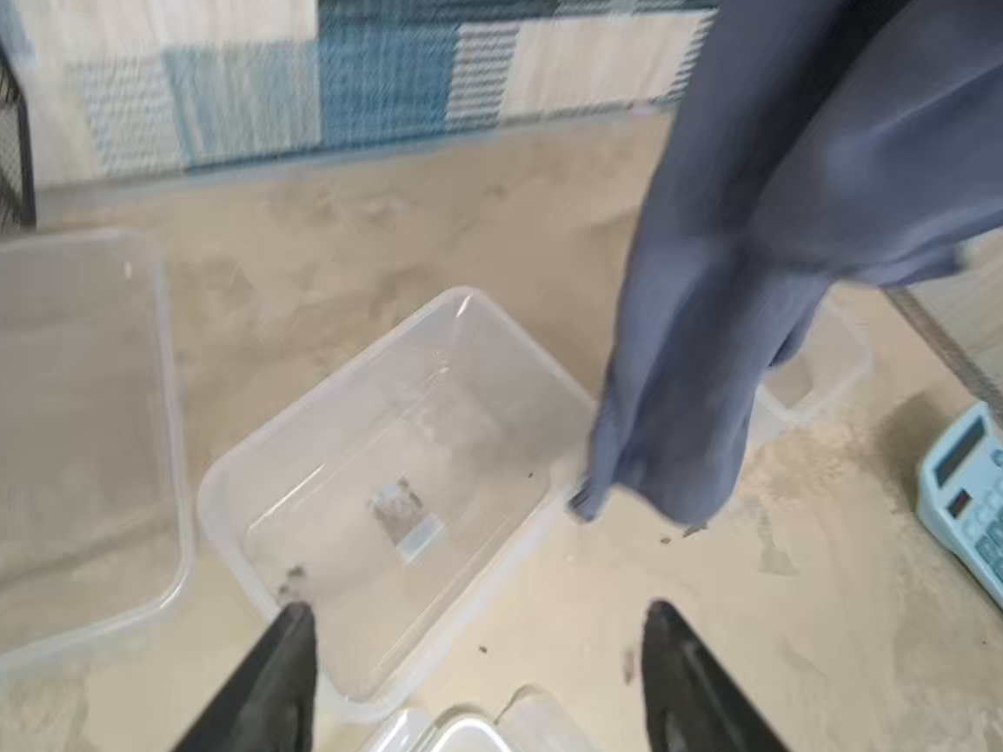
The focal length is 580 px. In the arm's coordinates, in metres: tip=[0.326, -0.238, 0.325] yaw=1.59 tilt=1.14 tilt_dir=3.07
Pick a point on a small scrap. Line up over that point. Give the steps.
Small scrap: at (406, 510)
Where the gripper would land: (370, 739)
Offset right in the image ≈ 0.009 m
Offset up in the image ≈ 0.123 m
Image right, in the arm's axes = (cos(yaw), sin(yaw)) = (cos(1.59), sin(1.59)) = (-0.019, 1.000)
Image up, in the arm's axes = (-sin(yaw), cos(yaw)) = (-1.000, -0.019)
Move = offset right × image right + offset up × image up = 0.009 × (-0.019, 1.000) + 0.123 × (-1.000, -0.019) = (-0.123, 0.007) m
Target = tip + move = (0.326, -0.238) + (-0.123, 0.007) = (0.203, -0.231) m
Distance to move = √((-0.123)² + 0.007²) = 0.123 m
Lined up before moving (within 0.02 m)? 0.123 ≥ 0.02, so no
